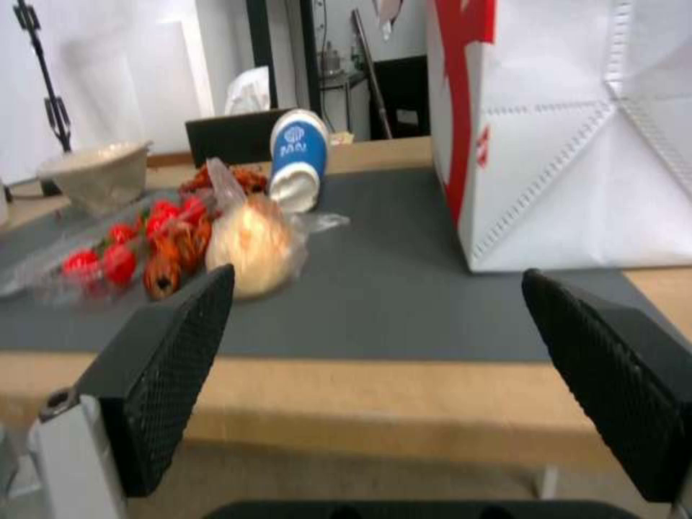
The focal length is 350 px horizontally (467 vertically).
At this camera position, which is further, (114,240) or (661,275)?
(114,240)

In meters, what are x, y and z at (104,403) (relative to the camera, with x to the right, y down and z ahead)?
(-0.046, 0.021, 0.067)

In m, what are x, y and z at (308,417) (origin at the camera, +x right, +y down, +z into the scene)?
(-0.021, 0.065, 0.194)

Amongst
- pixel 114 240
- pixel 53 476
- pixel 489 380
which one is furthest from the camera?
pixel 114 240

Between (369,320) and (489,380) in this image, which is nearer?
(489,380)

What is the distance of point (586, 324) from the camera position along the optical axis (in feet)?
0.298

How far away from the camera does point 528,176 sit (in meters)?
0.258

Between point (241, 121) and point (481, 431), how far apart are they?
2.272ft

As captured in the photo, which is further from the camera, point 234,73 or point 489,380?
point 234,73

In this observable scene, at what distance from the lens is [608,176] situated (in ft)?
0.838

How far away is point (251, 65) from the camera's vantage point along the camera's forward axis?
3.351 ft

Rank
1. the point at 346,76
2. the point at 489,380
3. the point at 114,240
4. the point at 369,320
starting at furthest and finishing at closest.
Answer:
the point at 346,76
the point at 114,240
the point at 369,320
the point at 489,380

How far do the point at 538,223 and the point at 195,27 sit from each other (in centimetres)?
81.4

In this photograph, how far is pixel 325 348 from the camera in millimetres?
237

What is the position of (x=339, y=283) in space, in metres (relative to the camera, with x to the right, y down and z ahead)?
(-0.007, 0.015, 0.302)

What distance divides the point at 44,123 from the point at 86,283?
89.6cm

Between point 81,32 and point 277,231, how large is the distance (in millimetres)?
888

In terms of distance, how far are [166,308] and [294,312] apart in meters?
0.186

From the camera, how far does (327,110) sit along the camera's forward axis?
5.958 ft

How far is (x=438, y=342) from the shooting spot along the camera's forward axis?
227mm

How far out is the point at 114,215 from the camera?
50.6 cm

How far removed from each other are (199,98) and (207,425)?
0.746m

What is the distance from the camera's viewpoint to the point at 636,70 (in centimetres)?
23.5
